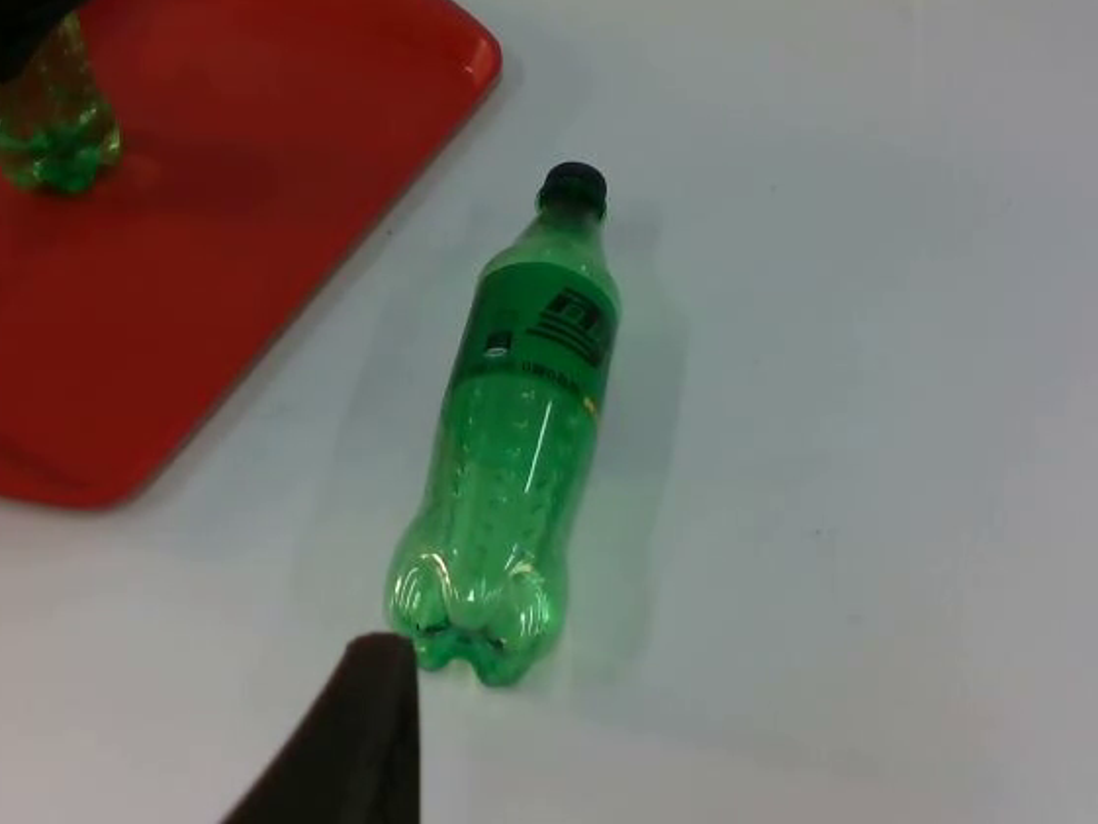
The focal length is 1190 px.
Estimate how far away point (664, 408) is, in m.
0.500
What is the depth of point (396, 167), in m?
0.600
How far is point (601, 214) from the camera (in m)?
0.537
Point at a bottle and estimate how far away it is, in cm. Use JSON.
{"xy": [478, 574], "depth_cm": 40.1}
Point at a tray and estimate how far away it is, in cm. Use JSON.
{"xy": [44, 343], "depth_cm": 53.4}
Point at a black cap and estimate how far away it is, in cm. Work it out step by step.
Position in the image: (574, 183)
Opposite edges: (545, 182), (606, 193)
Size in the image = sqrt((606 - 545)**2 + (193 - 182)**2) = 62 px
Physical size ~ 2.8 cm
Distance = focal length * physical size / size in the image = 1190 * 2.8 / 62 = 53.7 cm
